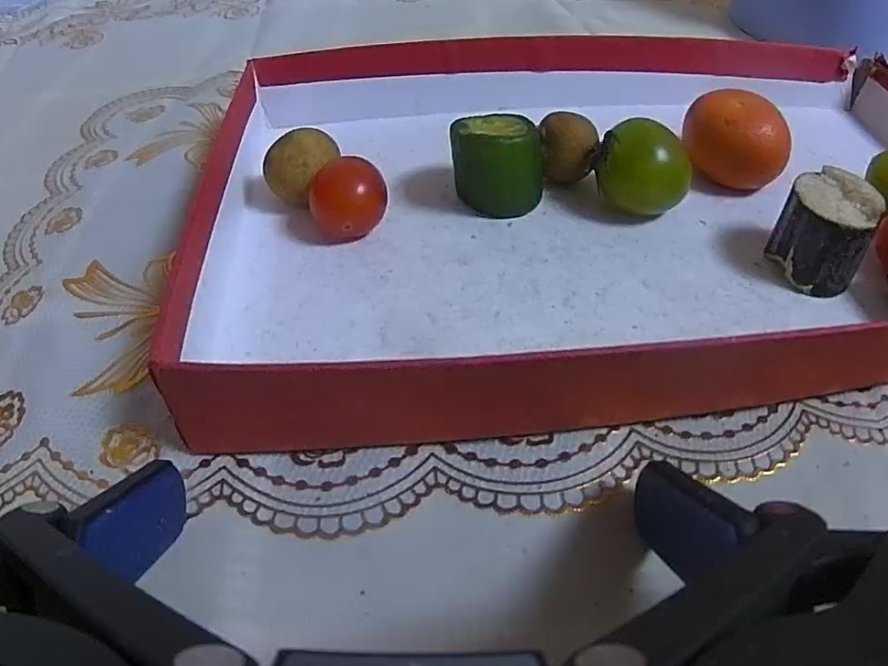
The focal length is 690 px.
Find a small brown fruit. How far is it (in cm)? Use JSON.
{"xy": [568, 147], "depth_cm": 23.2}
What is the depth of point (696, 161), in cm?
24.8
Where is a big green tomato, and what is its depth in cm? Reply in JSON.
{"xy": [645, 167], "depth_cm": 21.7}
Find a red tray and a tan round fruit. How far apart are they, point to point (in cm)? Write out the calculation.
Red tray: at (613, 389), depth ≈ 15.2 cm
Tan round fruit: at (301, 164), depth ≈ 22.9 cm
Difference in the image plane ≈ 10.8 cm
Depth difference = 22.9 - 15.2 = 7.7 cm
Total distance = √(difference in the image plane² + depth difference²) = √(10.8² + 7.7²) = 13.3 cm
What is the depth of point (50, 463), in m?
0.160
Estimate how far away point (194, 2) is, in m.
0.480
